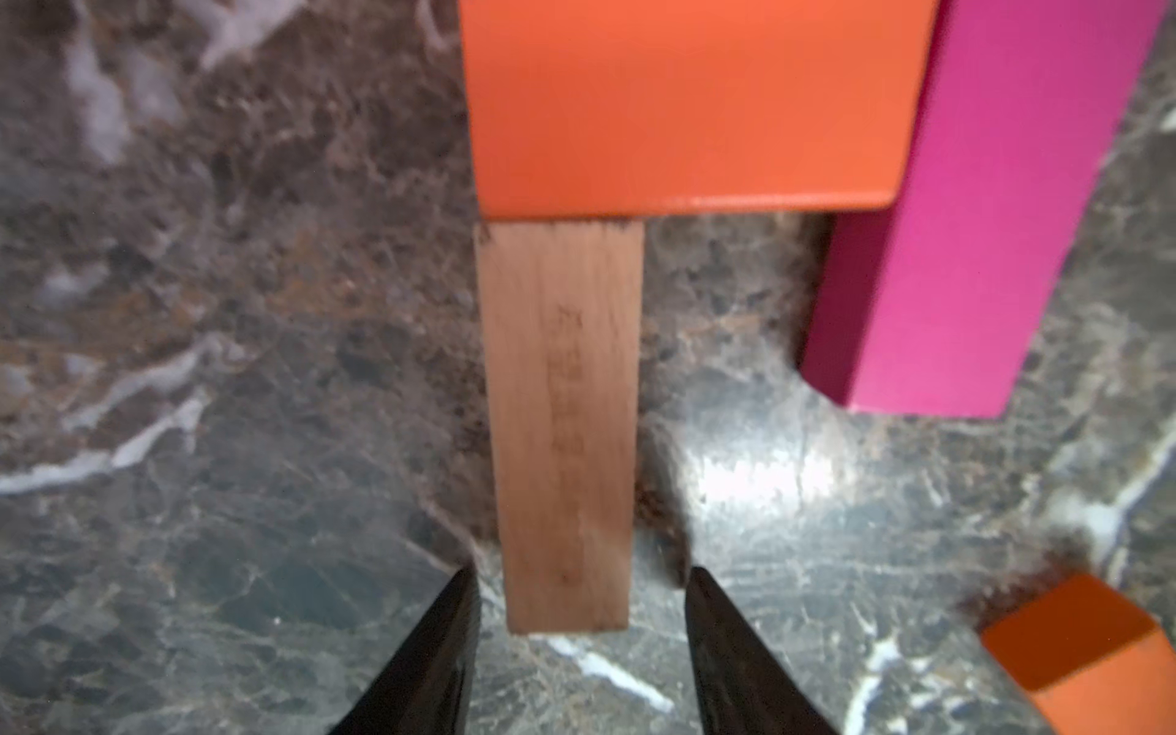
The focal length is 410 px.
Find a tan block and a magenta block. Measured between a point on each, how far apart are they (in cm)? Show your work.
Tan block: at (564, 420), depth ≈ 6.8 cm
Magenta block: at (954, 222), depth ≈ 6.0 cm
Difference across the image ≈ 6.4 cm
Depth difference = 6.8 − 6.0 = 0.8 cm
Total distance = √(difference across the image² + depth difference²) = √(6.4² + 0.8²) = 6.4 cm
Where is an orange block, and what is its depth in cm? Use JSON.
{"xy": [688, 101], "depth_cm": 5.4}
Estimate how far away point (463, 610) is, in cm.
8.5
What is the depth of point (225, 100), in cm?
6.5
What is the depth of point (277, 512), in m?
0.089
